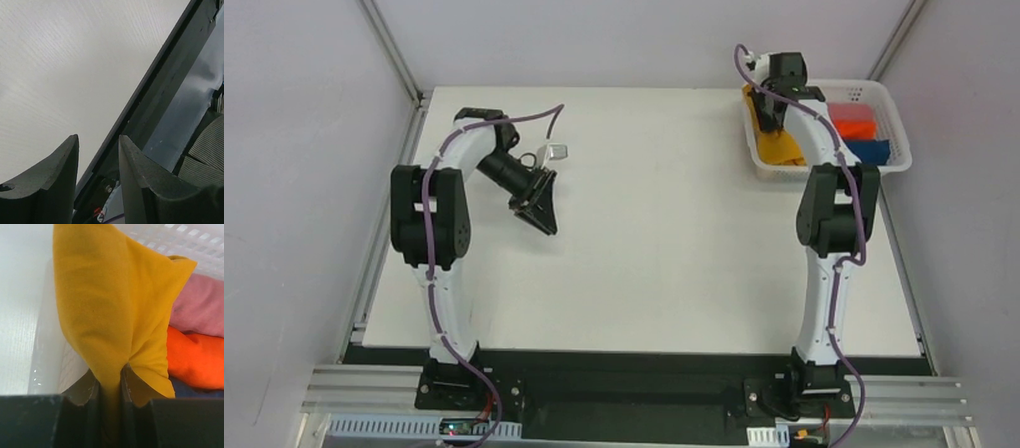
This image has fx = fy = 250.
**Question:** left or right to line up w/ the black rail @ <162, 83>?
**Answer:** right

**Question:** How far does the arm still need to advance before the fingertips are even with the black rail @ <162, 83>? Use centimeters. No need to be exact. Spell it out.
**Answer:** twenty-five centimetres

